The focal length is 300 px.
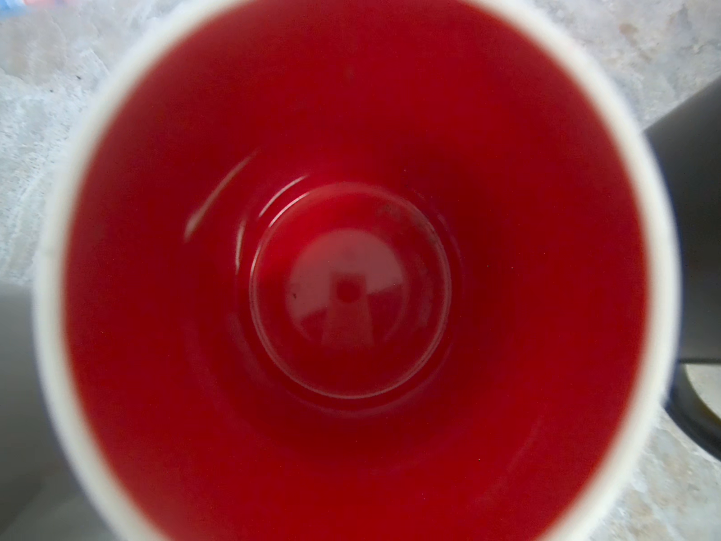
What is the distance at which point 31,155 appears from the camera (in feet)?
0.57

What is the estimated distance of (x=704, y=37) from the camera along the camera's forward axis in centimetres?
20.4

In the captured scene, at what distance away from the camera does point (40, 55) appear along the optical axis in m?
0.19

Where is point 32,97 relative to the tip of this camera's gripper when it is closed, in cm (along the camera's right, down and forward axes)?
(-19.7, -15.2, 8.8)

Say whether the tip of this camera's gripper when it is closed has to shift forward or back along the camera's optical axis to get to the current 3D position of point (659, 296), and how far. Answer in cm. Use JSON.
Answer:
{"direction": "back", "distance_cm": 5.1}

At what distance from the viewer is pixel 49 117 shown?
17.9cm

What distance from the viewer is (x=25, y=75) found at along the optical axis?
18.4cm

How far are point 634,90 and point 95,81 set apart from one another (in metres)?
0.33

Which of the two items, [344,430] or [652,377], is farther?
[344,430]

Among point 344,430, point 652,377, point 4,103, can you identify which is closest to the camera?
point 652,377

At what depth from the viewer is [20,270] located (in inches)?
6.30

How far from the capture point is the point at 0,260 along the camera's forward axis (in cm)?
16.1

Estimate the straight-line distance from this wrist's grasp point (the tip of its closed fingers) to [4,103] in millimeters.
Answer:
273

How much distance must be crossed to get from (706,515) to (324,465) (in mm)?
202

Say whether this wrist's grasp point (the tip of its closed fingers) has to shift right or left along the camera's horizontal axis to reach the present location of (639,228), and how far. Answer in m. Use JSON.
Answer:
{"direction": "right", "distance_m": 0.042}

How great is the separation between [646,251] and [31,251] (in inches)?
9.91

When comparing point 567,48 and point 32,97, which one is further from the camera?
point 32,97

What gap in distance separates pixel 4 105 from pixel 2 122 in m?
0.01

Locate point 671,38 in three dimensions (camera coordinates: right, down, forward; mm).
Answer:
(197, -138, 204)

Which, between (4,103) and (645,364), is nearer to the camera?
(645,364)

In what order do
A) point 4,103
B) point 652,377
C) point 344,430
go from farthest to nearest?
point 4,103 > point 344,430 > point 652,377

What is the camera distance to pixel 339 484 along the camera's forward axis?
0.07 meters

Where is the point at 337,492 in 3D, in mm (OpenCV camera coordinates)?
(-5, 47, 68)

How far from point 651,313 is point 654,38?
26.1cm

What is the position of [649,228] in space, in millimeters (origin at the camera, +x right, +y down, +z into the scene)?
(39, -5, 42)

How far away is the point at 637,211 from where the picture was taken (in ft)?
0.14

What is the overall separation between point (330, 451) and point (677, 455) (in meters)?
0.19
